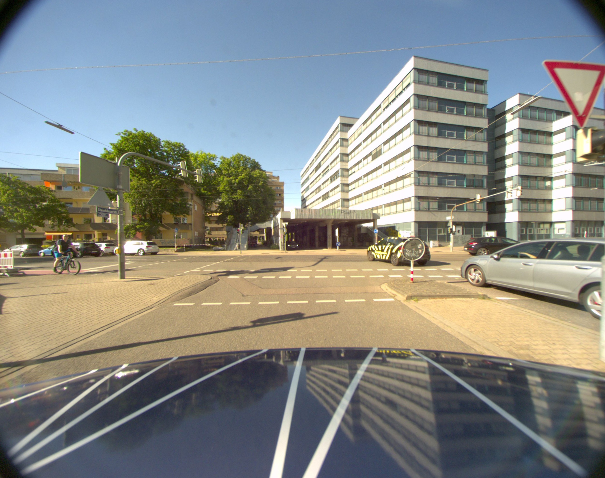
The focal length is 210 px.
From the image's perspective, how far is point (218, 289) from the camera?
23.5 feet

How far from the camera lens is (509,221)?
3553cm

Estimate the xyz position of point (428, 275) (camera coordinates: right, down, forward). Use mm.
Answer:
(5266, 1442, 8957)

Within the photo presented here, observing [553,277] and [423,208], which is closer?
[553,277]

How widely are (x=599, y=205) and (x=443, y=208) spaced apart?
2806cm

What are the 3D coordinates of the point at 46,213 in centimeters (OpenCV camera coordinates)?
(-3424, -366, 2828)

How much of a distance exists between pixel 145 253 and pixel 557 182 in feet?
203

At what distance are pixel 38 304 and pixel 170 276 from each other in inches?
165

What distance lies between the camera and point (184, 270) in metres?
11.7

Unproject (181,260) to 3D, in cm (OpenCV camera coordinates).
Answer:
(-972, 153, 1687)

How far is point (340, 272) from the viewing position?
10297 millimetres

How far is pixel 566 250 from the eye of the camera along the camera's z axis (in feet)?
14.4

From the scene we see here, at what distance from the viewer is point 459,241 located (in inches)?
1249

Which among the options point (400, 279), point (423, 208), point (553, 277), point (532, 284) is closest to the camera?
point (553, 277)

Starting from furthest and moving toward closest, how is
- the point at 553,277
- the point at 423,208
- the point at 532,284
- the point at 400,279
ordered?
1. the point at 423,208
2. the point at 400,279
3. the point at 532,284
4. the point at 553,277

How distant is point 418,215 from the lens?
31464 millimetres

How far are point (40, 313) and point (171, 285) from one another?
2955 millimetres

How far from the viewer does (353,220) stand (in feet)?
125

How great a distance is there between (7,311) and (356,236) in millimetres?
41297

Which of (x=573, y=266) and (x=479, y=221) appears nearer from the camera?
(x=573, y=266)

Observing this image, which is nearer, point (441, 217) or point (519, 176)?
point (441, 217)

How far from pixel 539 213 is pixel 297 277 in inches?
1887

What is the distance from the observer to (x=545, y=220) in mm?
35631
